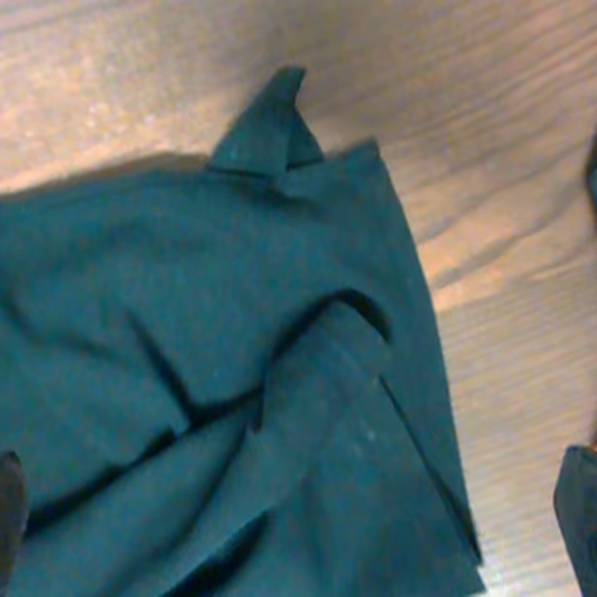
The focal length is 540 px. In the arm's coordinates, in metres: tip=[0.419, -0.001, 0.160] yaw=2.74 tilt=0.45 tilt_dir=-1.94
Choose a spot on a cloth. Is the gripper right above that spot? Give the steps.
Cloth: pixel (156, 329)
Going straight down, the gripper lands at: (293, 386)
Gap right in the picture: about -0.067 m
Gap up in the picture: about 0.023 m
Picture right, in the arm's axes = (cos(yaw), sin(yaw)) = (cos(2.74), sin(2.74)) = (-0.920, 0.391)
Picture up, in the arm's axes = (-sin(yaw), cos(yaw)) = (-0.391, -0.920)
Move = gap right * picture right + gap up * picture up = -0.067 * (-0.920, 0.391) + 0.023 * (-0.391, -0.920) = (0.053, -0.047) m
Target = tip + move = (0.419, -0.001) + (0.053, -0.047) = (0.472, -0.048) m
Distance to move = sqrt(0.053^2 + (-0.047)^2) = 0.071 m
Lined up (within 0.02 m)? 0.071 >= 0.02, so no
